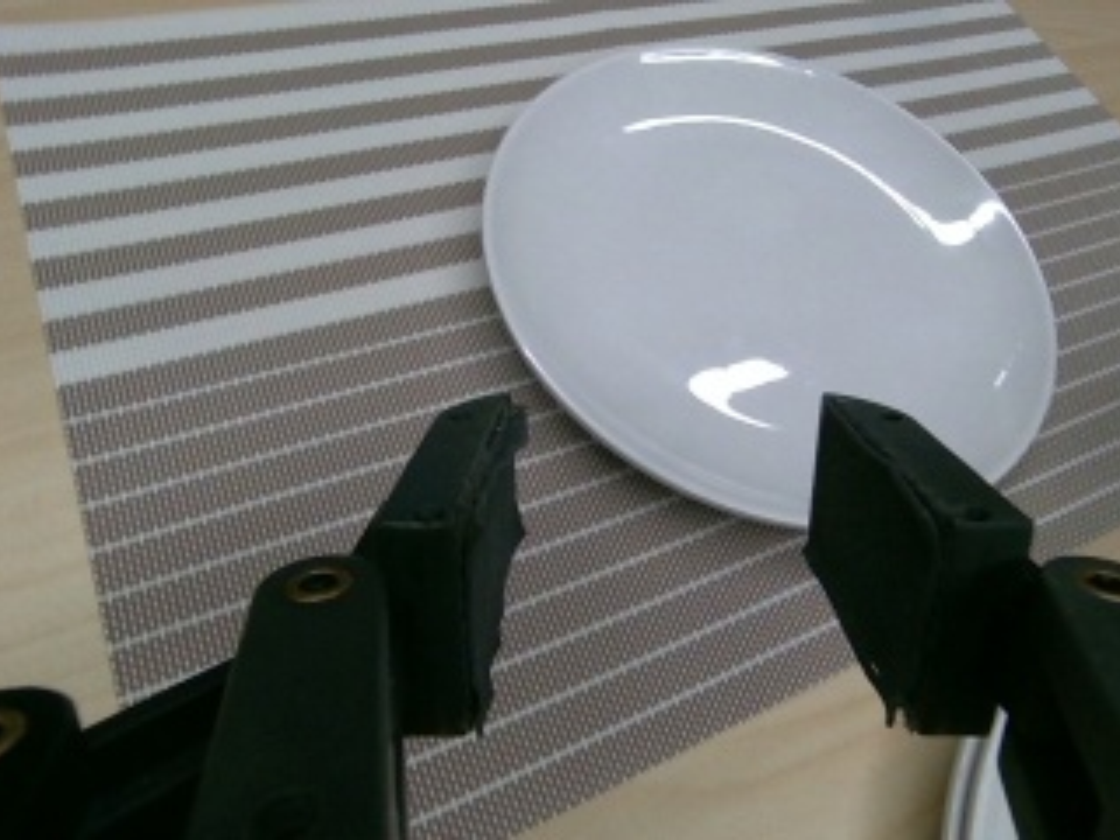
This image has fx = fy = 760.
How about the white plate @ (757, 253), does it exceed 500 millimeters across? Write 1 for yes and 0 for no. 0
Guess how far the placemat @ (253, 145) is from the lens. 258 millimeters
What is the depth value of the white plate @ (757, 253)? 274 millimeters
Measure the straight-line distance from the white plate @ (757, 253) to the placemat @ (253, 145). 179 millimeters
